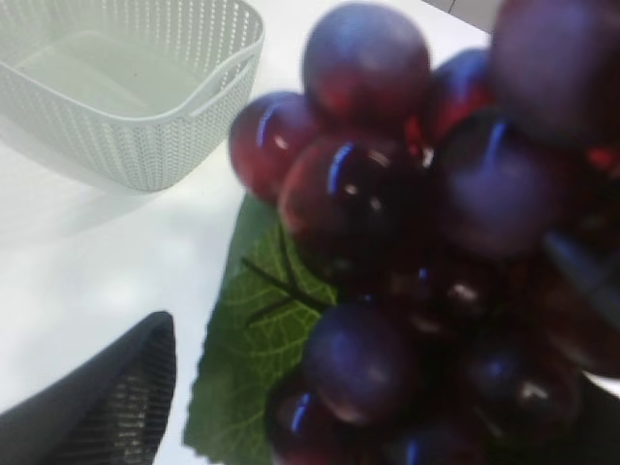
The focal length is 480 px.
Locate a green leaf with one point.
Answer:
(258,334)

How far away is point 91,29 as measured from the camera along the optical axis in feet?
1.396

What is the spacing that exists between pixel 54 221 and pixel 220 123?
130 mm

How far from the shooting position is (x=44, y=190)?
1.104 feet

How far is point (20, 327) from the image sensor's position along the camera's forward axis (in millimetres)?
283

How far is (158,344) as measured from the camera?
0.106 meters

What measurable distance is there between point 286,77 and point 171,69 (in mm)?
102

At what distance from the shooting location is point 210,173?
368 millimetres

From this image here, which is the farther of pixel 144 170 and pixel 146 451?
pixel 144 170

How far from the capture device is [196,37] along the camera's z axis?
0.394 m

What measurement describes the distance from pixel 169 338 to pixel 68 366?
20.3 cm

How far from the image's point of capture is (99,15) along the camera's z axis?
0.421 metres

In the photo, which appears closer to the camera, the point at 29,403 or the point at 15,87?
the point at 29,403

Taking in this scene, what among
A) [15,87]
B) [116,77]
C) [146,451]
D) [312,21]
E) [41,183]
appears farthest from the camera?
[312,21]

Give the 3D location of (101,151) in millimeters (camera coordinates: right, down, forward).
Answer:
(-132, -41, 303)

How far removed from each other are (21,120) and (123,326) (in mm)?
163

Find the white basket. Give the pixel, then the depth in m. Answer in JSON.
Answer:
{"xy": [144, 108], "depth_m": 0.393}

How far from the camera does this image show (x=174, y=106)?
1.306 feet

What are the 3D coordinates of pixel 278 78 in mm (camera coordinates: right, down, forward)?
(-30, -128, 441)
